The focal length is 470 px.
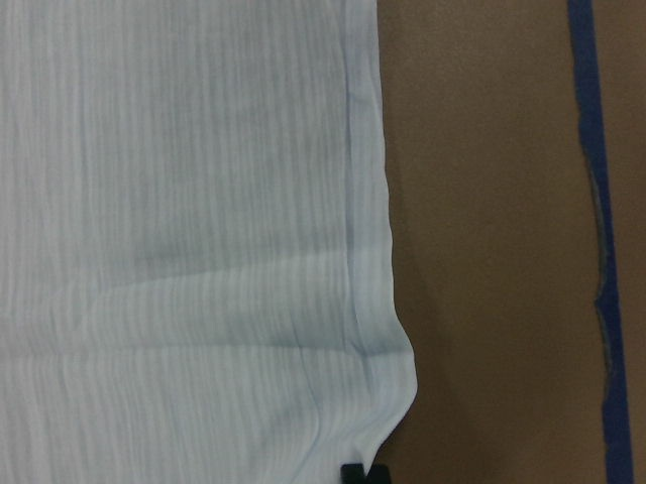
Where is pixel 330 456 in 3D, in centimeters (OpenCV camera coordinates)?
(0.2, 8.3, 18.0)

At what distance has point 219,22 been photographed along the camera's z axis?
0.20 meters

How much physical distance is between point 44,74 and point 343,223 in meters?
0.15

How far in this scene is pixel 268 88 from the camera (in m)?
0.20

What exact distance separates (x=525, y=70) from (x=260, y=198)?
0.397ft

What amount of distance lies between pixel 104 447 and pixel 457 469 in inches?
5.77

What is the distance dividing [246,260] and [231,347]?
37 mm

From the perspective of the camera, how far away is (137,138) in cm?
20.5

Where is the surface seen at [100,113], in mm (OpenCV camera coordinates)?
(-100, -57, 208)

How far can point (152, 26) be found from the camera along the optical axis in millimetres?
208

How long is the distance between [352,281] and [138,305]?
9.2 cm

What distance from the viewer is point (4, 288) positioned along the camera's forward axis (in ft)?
0.68

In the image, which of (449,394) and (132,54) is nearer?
(449,394)

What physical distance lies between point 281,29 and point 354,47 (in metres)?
0.03

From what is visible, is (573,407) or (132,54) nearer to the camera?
(573,407)

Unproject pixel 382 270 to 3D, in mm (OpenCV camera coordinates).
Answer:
(23, 12, 188)

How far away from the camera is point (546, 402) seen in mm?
182

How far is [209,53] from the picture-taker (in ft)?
0.67

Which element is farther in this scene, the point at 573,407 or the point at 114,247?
the point at 114,247

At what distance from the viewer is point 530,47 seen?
0.19 meters

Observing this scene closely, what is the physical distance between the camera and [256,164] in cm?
19.9
